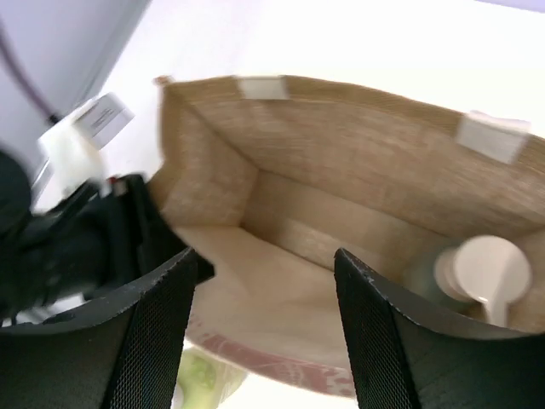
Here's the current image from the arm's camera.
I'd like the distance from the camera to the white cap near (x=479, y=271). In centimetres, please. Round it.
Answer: approx. 23cm
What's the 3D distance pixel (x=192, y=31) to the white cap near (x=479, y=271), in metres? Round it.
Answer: approx. 0.59m
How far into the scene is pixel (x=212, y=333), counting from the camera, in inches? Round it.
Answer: approx. 10in
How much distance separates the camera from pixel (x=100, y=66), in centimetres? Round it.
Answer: approx. 66cm
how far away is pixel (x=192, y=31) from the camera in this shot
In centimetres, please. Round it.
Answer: approx. 60cm
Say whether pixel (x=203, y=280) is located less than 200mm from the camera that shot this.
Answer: no
